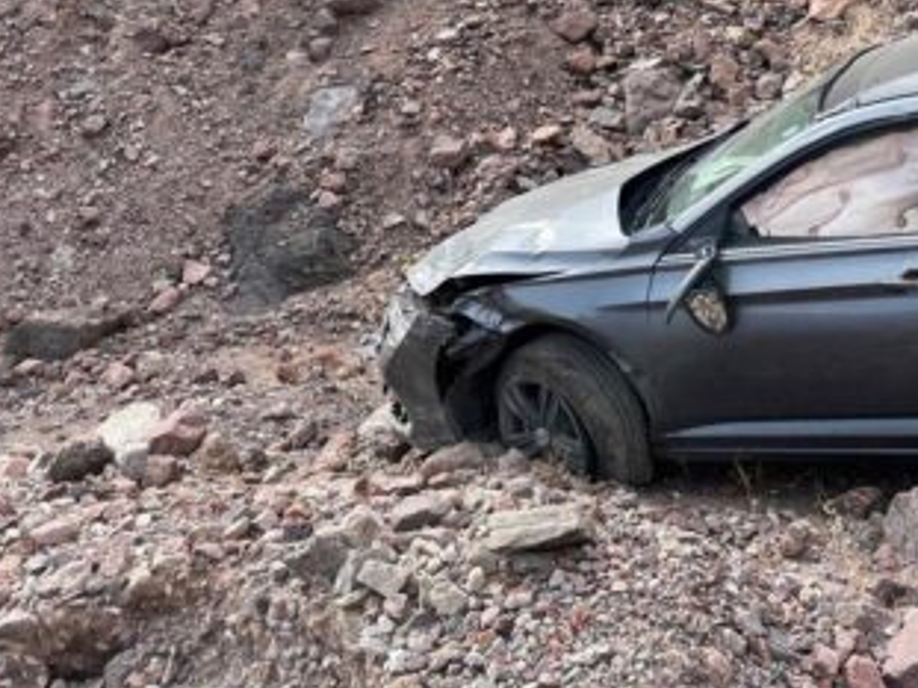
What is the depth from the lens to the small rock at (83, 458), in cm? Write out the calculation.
Edges: (45, 475), (111, 450)
Real span across the view: about 27.5 cm
Span in pixels = sqrt((111 - 45)^2 + (475 - 450)^2) = 71 px
Focal length: about 1760 px
Depth = focal length * real span / span in pixels = 1760 * 27.5 / 71 = 681.7 cm
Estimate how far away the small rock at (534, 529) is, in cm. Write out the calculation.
Edges: (480, 534), (590, 524)
Real span across the view: about 33.2 cm
Span in pixels = sqrt((590 - 480)^2 + (534 - 524)^2) = 110 px
Depth = focal length * real span / span in pixels = 1760 * 33.2 / 110 = 531.2 cm
